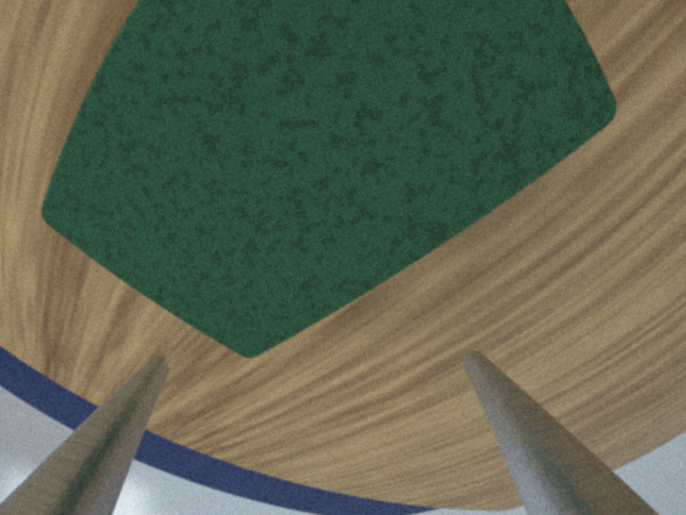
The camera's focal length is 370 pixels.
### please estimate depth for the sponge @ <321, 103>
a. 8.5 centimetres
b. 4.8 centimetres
b.

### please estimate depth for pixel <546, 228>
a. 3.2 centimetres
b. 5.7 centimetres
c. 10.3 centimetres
c.

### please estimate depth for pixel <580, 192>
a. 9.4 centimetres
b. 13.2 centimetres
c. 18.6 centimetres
a.

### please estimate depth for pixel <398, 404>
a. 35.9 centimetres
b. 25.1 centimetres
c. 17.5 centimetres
c.

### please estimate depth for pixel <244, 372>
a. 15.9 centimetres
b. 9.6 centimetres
a.

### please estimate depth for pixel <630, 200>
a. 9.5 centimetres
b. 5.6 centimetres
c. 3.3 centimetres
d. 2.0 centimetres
a.

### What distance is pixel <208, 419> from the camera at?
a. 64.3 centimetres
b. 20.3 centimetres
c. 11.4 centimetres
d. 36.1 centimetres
b.

